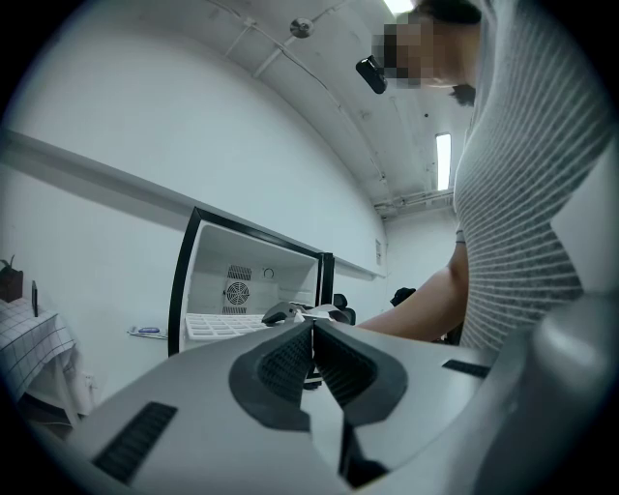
Input: how much behind the spot at pixel column 248, row 228 is the spot at pixel column 357, row 161
Output: 1.821 m
Input: i need the depth for the spot at pixel column 430, row 221
Output: 2.988 m
Input: Find the distance between the spot at pixel column 237, row 223 and the camera.
Output: 0.329 m
Input: Which is closer to where the photo was taken from, the spot at pixel column 254, row 198 or the spot at pixel column 383, row 266?
Output: the spot at pixel column 254, row 198
Input: Does the gap between the lens and the spot at pixel column 223, row 264 exceed 0.9 m? Yes or no?
Output: no
Input: How far is the spot at pixel column 248, row 228 located from the spot at pixel column 430, row 221?
Output: 4.157 m
